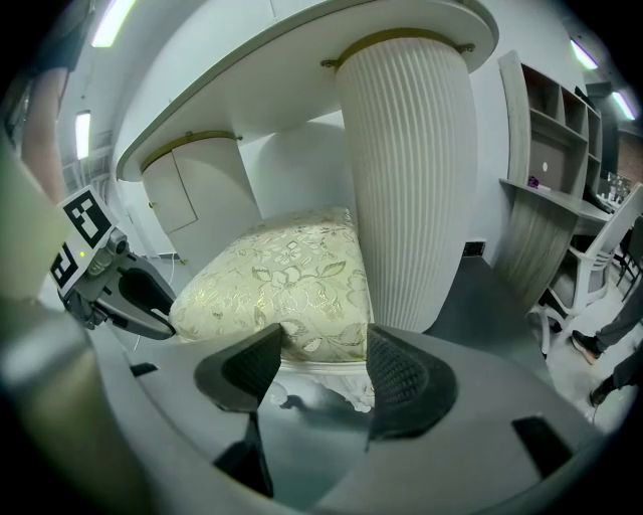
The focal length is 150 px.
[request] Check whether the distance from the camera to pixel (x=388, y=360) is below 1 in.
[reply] No.
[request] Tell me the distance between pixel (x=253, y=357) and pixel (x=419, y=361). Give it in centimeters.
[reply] 7.4 cm.
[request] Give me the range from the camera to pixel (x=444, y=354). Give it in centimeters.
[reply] 4.2 cm.
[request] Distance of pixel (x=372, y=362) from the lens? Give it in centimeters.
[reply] 7.7 cm.
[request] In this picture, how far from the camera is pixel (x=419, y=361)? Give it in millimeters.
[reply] 44 mm.
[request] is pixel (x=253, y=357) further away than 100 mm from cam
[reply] No.
